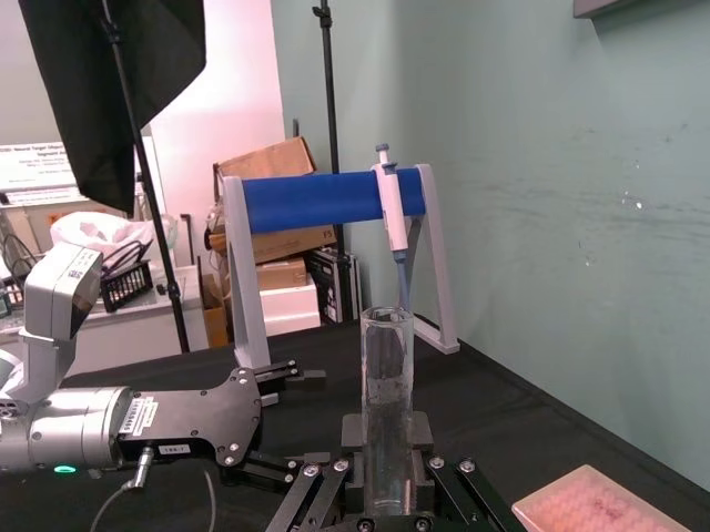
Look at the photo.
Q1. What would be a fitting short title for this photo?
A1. Robot arms at a lab bench

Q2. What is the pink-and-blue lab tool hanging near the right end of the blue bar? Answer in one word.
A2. Pipette

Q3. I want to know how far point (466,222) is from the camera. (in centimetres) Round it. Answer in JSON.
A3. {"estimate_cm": 109}

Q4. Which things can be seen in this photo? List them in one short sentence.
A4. There are a robot arm, a gripper, a clear cylinder, a pipette on a stand with a blue bar, a box of pipette tips, cardboard boxes and a black basket.

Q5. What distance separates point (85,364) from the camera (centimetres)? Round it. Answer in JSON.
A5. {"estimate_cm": 111}

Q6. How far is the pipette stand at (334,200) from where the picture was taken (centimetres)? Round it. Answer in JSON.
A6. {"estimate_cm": 59}

